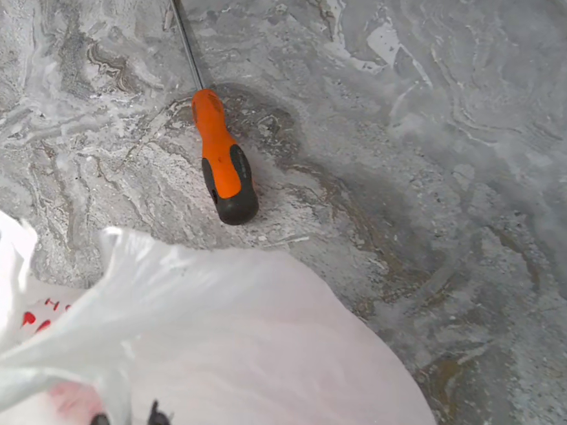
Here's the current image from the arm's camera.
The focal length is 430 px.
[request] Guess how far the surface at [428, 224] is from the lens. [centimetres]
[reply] 32.3
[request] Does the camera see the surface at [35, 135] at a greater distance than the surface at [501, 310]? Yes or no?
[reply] yes
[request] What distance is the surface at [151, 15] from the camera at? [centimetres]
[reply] 40.6
